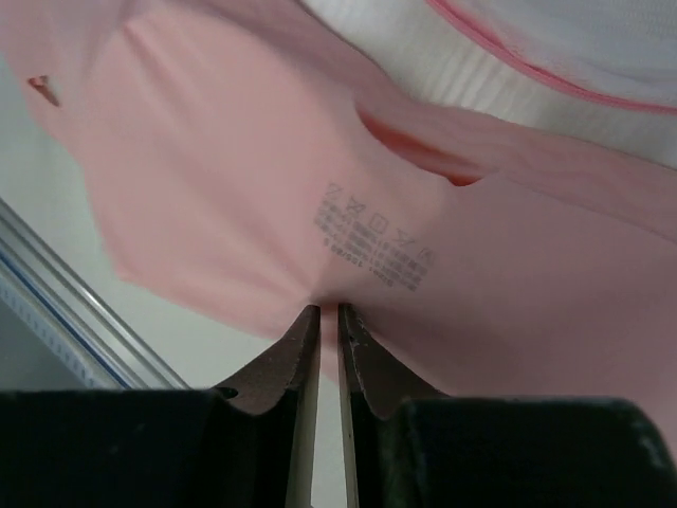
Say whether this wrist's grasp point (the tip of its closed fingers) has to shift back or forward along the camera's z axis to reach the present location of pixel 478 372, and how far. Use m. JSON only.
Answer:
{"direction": "back", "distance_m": 0.025}

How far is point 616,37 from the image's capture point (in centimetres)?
10.0

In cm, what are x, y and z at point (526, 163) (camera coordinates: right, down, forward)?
(5.1, -2.5, 11.1)

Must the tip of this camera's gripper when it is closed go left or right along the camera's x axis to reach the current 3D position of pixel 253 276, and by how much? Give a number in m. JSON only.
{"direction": "left", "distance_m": 0.028}

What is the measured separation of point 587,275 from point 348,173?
0.224 feet

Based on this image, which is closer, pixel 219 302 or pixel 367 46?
pixel 367 46

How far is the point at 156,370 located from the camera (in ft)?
1.005

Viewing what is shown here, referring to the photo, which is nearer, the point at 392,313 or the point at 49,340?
the point at 392,313

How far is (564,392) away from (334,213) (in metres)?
0.083

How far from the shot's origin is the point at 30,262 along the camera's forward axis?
1.106ft

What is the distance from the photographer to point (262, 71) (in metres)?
0.127

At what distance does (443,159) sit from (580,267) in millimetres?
45

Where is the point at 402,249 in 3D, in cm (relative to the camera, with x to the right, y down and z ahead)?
(1.8, -0.2, 11.9)

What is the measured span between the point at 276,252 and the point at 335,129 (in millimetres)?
48

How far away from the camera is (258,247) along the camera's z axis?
0.148 m

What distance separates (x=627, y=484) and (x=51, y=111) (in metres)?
0.283

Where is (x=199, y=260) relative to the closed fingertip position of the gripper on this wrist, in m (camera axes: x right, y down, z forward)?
(-0.053, -0.019, 0.020)

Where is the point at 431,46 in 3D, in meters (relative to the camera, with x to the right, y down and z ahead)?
(0.028, -0.063, 0.122)

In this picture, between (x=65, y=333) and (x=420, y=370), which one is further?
(x=65, y=333)

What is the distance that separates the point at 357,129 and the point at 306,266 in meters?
0.047

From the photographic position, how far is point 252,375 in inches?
3.34

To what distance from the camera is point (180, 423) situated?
33 mm

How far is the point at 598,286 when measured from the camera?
105 mm

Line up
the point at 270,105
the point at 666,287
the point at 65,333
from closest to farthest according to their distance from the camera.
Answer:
the point at 666,287 < the point at 270,105 < the point at 65,333

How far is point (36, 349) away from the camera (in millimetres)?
408

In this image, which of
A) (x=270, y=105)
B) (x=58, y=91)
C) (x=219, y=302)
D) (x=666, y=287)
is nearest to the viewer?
(x=666, y=287)

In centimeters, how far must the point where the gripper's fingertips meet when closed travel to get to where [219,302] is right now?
5.1
